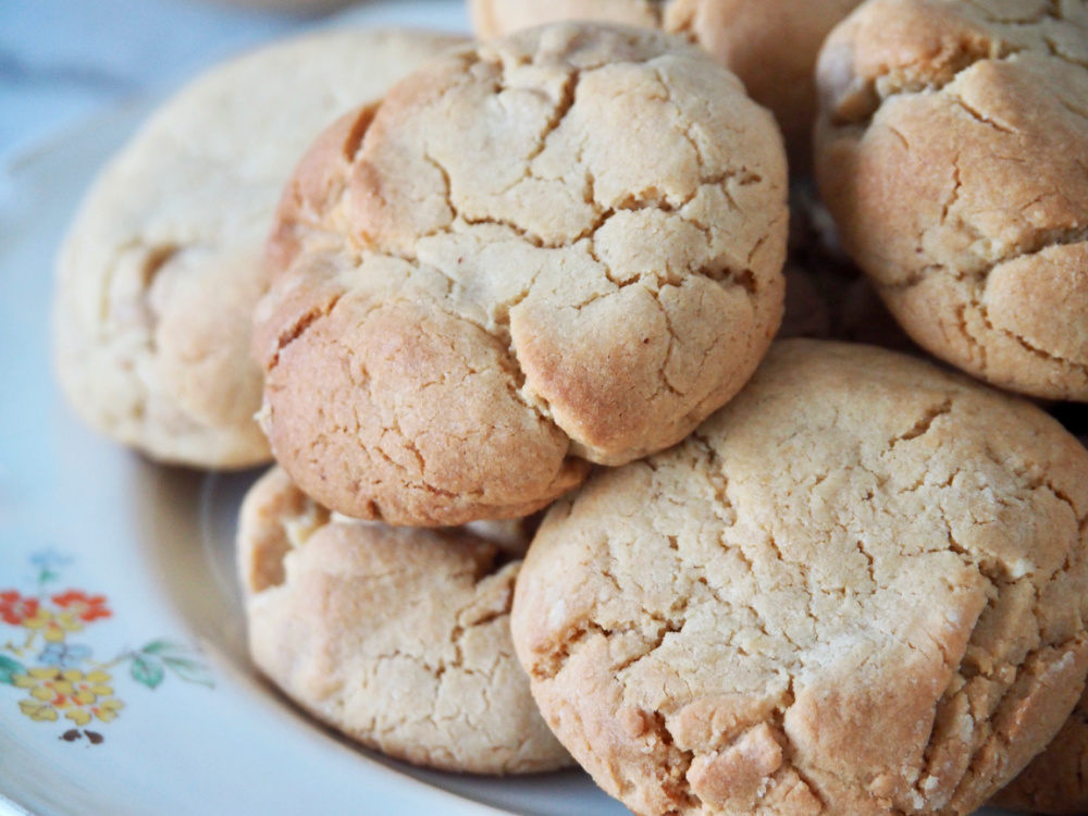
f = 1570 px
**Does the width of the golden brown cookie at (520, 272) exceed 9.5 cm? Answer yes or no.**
No

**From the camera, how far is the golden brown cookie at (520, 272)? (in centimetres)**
From the look of it, the golden brown cookie at (520, 272) is 17.5 cm from the camera.

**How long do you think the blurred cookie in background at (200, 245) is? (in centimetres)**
Taking its longest dimension, the blurred cookie in background at (200, 245) measures about 6.5 cm.

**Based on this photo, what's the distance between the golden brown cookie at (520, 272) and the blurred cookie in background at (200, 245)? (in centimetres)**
Measured point to point, the golden brown cookie at (520, 272) and the blurred cookie in background at (200, 245) are 6.9 cm apart.

